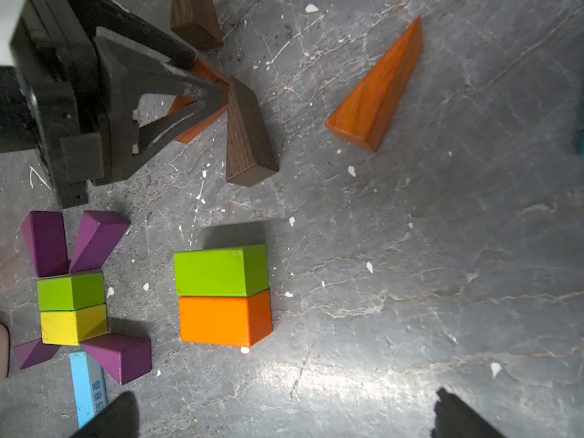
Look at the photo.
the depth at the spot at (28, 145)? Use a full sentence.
The spot at (28, 145) has a depth from the camera of 14.2 centimetres.
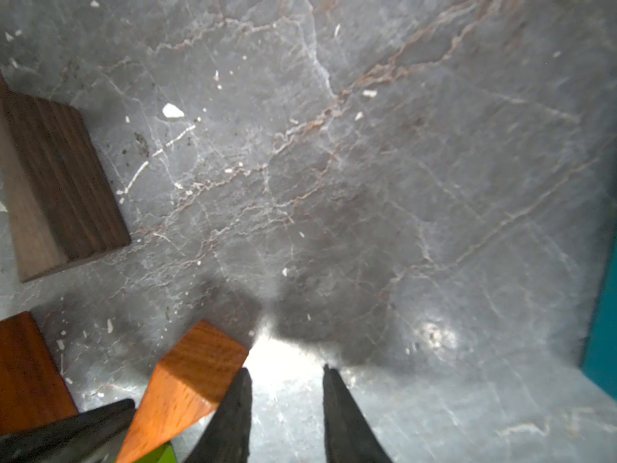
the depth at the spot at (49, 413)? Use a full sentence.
The spot at (49, 413) has a depth from the camera of 12.4 centimetres.
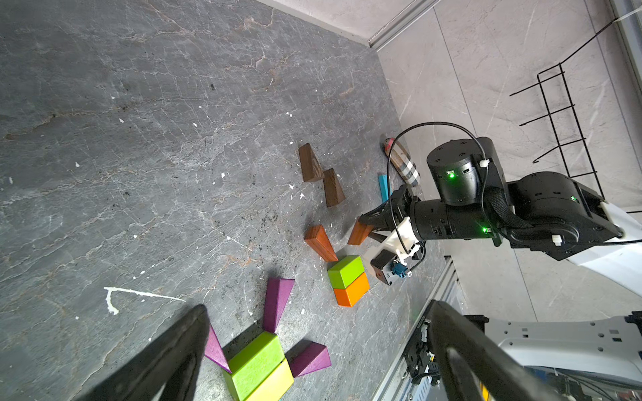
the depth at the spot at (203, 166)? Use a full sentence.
The spot at (203, 166) has a depth from the camera of 28.5 centimetres.
